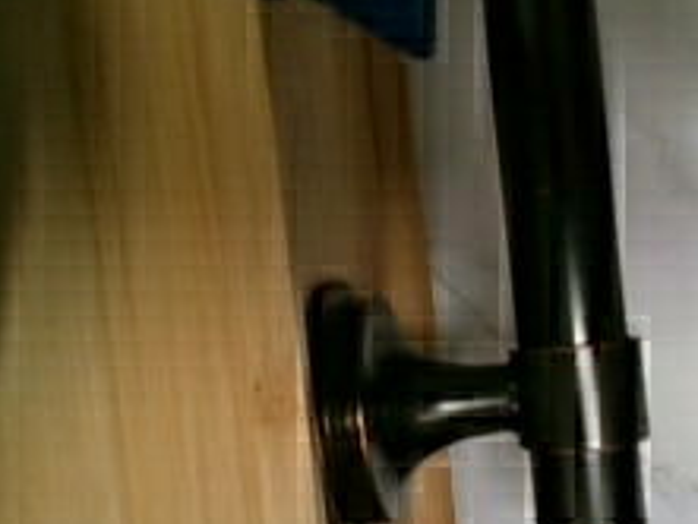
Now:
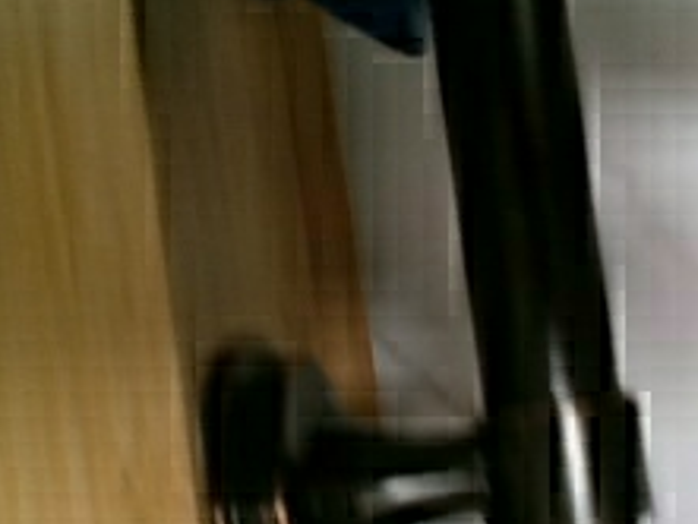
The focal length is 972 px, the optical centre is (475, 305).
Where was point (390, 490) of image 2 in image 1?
[442, 407]
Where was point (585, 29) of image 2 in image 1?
[626, 15]
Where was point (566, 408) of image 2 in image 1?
[584, 349]
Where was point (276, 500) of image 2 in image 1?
[357, 411]
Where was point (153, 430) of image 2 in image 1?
[273, 356]
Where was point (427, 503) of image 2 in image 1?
[473, 419]
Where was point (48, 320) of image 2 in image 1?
[199, 273]
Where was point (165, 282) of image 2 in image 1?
[283, 248]
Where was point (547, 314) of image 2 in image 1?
[572, 274]
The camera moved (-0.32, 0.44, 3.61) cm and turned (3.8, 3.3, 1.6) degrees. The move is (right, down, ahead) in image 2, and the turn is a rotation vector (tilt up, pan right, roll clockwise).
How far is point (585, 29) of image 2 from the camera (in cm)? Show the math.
Same point in image 1: (626, 15)
Lens distortion: small
Corrected for the turn = (626, 15) rotated by (-3.8, -3.3, -1.6) degrees = (560, 82)
Shift in y = 82 - 29 = 53 px
Pixels from centre = 82 - 305 = -223 px
Depth = (focal length * move down - pixels from centre * move ahead) / shift = (972 * 0.44 - (-223) * 3.61) / 53 = (427.68 - (-805.03)) / 53 = 1232.71 / 53 = 23.3 cm
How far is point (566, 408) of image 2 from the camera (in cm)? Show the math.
Same point in image 1: (584, 349)
Lens distortion: small
Corrected for the turn = (584, 349) rotated by (-3.8, -3.3, -1.6) degrees = (530, 411)
Shift in x = 530 - 566 = -36 px
Pixels from centre = 530 - 475 = 55 px
Depth = (focal length * move right - pixels from centre * move ahead) / shift = (972 * (-0.32) - 55 * 3.61) / (-36) = (-311.04 - 198.55) / (-36) = -509.59 / (-36) = 14.2 cm
